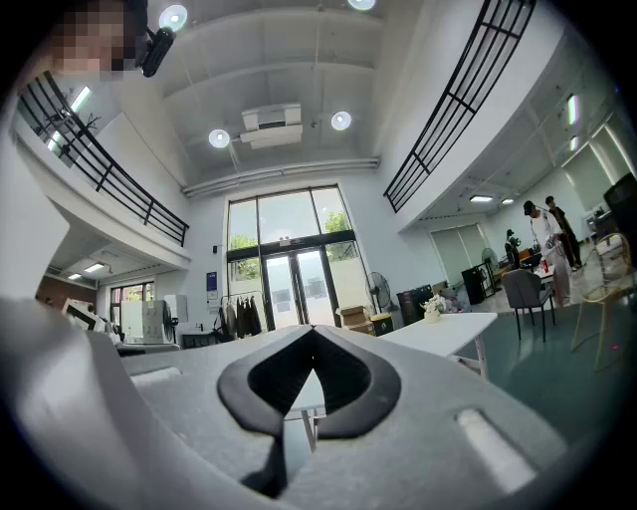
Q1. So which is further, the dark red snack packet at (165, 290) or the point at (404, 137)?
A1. dark red snack packet not found

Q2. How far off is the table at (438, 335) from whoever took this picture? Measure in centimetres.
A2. 60 centimetres

